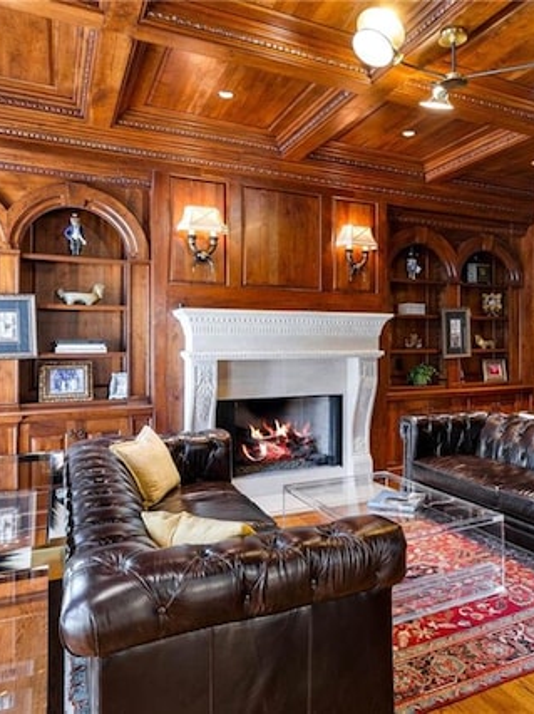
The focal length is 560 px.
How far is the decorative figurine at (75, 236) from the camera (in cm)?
442.8
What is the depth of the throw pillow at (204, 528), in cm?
177.9
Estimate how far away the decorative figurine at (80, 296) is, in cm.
438.9
